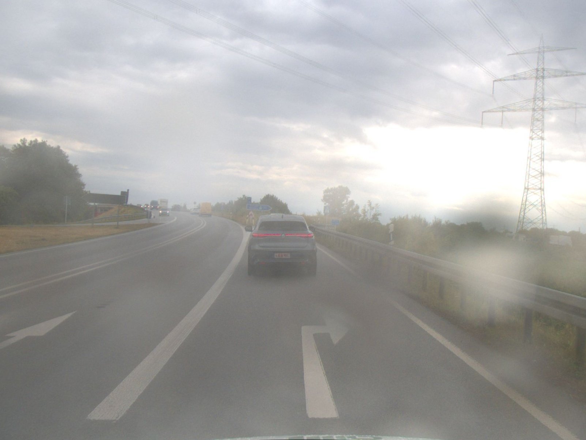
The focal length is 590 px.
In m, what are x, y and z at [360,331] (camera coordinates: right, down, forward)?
(0.90, 1.42, 7.87)

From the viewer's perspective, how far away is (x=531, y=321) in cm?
906

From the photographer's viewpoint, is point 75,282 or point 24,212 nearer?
point 75,282

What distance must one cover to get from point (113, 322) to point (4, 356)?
193 cm

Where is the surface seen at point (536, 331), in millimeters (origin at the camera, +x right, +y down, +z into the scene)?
(3141, 1368, 7593)

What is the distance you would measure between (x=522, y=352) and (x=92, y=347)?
4.82 m

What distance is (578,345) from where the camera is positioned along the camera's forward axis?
23.8 feet

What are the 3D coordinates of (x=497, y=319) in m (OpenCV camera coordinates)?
(3.06, 1.43, 8.82)

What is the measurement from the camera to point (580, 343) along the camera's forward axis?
24.6 feet

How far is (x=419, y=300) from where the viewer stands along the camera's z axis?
1085cm

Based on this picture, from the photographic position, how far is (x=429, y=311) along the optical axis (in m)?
9.47

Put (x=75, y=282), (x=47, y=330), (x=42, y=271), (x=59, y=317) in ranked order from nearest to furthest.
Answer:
(x=47, y=330)
(x=59, y=317)
(x=75, y=282)
(x=42, y=271)

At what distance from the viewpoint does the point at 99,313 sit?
914 cm

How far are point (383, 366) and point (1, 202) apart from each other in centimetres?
7208

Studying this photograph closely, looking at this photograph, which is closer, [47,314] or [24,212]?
[47,314]

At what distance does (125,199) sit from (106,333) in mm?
43055

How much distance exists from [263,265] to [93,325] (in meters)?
6.06

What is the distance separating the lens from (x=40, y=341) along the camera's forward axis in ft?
23.8

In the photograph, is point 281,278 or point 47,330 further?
point 281,278

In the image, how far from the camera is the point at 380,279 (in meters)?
14.0

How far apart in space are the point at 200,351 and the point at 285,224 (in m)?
7.40

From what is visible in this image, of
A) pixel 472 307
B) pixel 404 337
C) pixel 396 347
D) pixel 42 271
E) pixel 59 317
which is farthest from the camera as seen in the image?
pixel 42 271

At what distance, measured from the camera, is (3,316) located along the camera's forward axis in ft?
29.4
